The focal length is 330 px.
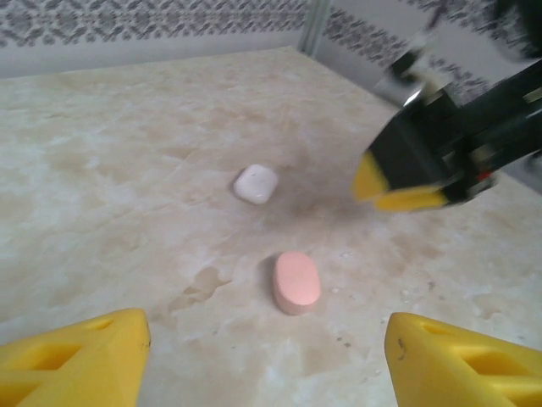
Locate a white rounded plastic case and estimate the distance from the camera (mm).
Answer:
(256,184), 393 mm

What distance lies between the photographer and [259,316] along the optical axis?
0.296 meters

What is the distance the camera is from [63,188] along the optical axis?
346 mm

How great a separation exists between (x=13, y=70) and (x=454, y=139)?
56.9cm

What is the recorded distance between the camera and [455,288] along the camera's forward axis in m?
0.375

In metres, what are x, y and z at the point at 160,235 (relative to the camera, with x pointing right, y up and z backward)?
(-0.105, -0.029, -0.333)

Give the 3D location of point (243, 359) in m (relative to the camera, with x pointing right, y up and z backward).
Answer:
(-0.018, -0.123, -0.266)

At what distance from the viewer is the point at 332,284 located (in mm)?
340

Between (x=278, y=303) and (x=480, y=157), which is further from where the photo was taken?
(x=278, y=303)

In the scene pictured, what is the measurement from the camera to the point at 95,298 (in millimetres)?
273

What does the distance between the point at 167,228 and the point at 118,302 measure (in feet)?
0.294

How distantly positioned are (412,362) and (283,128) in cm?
49.1

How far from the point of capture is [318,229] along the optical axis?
39.2 cm

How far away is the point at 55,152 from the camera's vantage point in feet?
1.252

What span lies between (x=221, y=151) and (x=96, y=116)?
175 millimetres

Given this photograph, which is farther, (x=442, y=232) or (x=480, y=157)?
(x=442, y=232)

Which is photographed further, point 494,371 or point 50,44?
point 50,44

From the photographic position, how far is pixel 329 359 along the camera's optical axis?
28.3 cm
